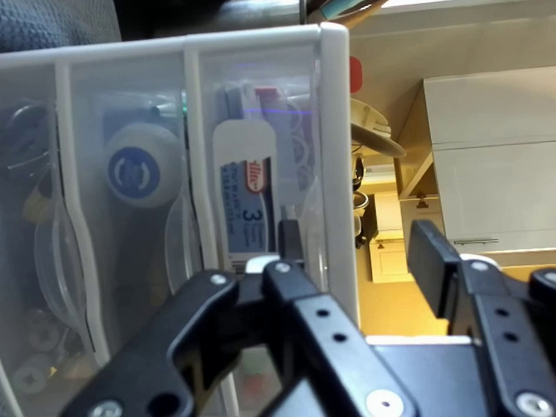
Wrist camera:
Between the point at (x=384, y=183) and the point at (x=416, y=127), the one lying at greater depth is the point at (x=384, y=183).
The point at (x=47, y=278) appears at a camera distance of 174 mm.
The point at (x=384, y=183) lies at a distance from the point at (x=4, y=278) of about 2715 mm.
